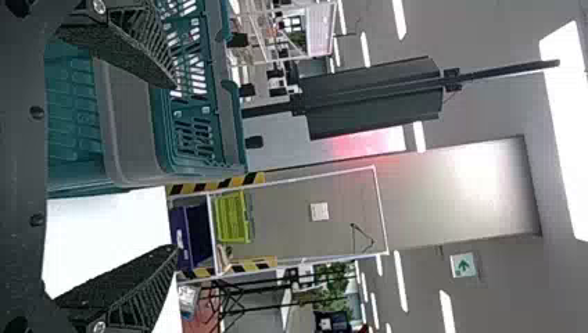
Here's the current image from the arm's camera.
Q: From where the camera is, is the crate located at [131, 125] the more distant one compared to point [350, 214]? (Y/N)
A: N
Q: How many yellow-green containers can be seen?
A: There is one yellow-green container.
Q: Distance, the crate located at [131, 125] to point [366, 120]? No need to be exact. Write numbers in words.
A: one hundred forty-three centimetres
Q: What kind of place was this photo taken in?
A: It was taken indoors, in a workspace with strip lights on the ceiling.
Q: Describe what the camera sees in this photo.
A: The view is turned on its side and shows an indoor workspace with bright strip lights on the ceiling. Dark ridged gripper fingers are at the left edge, near a teal plastic basket and a plain white surface. Farther back are a yellow-green container and a dark blue one by a white frame with black and yellow striped tape, and some greenery.
